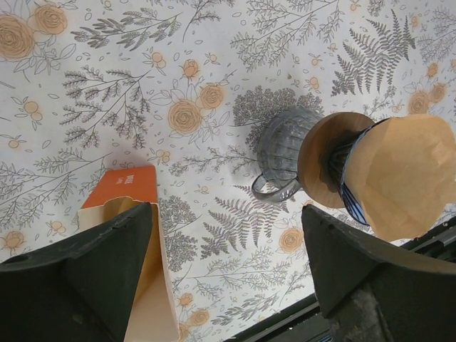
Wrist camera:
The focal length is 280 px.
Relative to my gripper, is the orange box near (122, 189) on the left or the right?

Left.

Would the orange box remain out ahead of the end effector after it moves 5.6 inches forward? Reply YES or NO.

NO.

